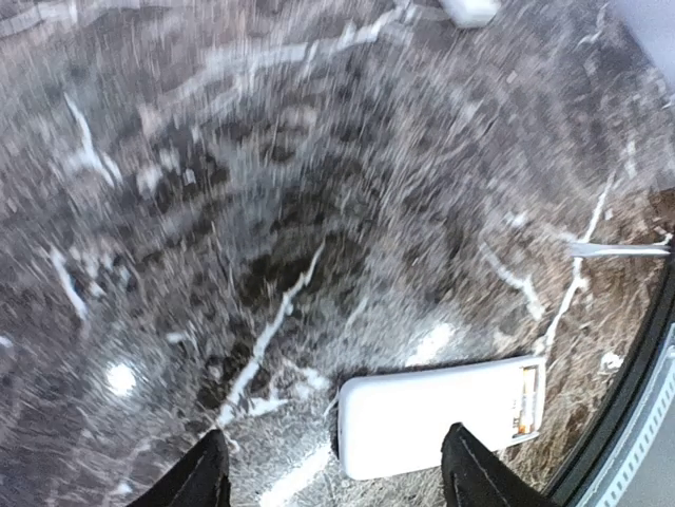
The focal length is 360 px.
I'm trying to figure out if the point at column 151, row 346 or the point at column 543, row 440 is closer to the camera. Which? Return JSON. -> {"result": "point at column 151, row 346"}
Using depth, how far is the point at column 543, row 440 from the point at column 77, row 321, in inches? Return JSON. -> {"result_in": 11.8}
Does the point at column 77, row 321 sit beyond the 13 inches mark from the camera? Return JSON. -> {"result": false}
please estimate depth for the point at column 68, row 418
[inches] Return JSON. -> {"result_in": 5.7}
